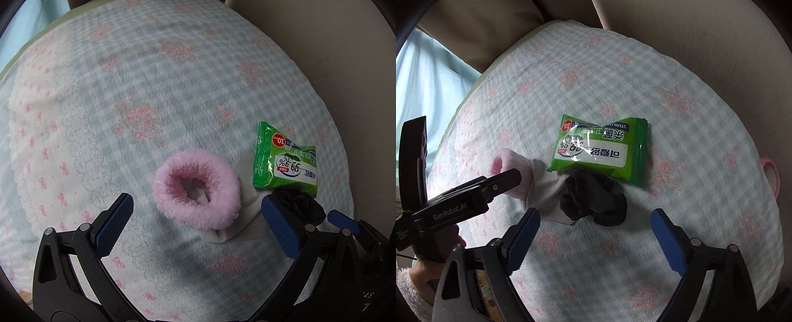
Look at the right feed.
| nearer to lens (point (591, 190) / point (542, 249)) | Point (591, 190) |
| est. distance point (621, 213) to point (707, 87) | 19 cm |
| point (707, 87) distance to camera | 14 cm |
| relative depth point (493, 125) wrt point (714, 165) | 14 cm |
| distance point (591, 190) to point (714, 165) | 14 cm |
